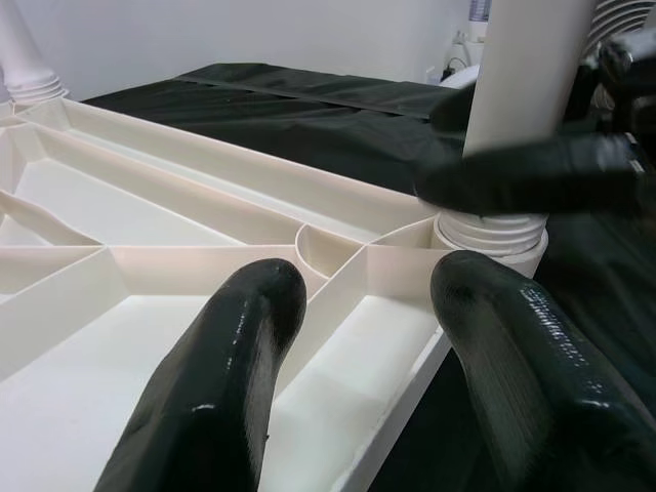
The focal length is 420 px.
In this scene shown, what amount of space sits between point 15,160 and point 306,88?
340 mm

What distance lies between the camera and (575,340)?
2.41 inches

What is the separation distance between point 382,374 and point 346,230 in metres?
0.10

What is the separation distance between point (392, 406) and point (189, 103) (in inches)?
19.11

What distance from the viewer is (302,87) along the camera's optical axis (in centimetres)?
55.2

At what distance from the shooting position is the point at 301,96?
20.22 inches

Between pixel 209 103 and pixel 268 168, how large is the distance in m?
0.30

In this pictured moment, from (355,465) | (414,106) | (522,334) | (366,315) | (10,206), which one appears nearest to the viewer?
(522,334)

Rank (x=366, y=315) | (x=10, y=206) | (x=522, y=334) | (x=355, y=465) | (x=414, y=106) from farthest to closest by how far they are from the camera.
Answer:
(x=414, y=106) → (x=10, y=206) → (x=366, y=315) → (x=355, y=465) → (x=522, y=334)

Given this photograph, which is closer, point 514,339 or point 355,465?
point 514,339

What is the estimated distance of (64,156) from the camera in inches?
13.52

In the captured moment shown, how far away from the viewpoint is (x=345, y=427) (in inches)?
5.21

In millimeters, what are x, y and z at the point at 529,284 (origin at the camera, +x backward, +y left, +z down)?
(-74, -36, 7)

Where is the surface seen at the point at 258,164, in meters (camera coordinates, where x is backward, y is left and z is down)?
(-0.259, 0.045, -0.050)

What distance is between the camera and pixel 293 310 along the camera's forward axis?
9.1cm

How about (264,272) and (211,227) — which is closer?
(264,272)

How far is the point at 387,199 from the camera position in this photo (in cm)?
21.5

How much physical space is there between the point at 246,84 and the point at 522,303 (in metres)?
0.57

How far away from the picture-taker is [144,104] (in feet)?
1.66

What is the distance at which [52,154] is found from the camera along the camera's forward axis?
344 mm

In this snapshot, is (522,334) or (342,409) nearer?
(522,334)

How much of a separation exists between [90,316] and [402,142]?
29.1 centimetres

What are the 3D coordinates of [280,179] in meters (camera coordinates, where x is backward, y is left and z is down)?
(-0.253, 0.031, -0.039)
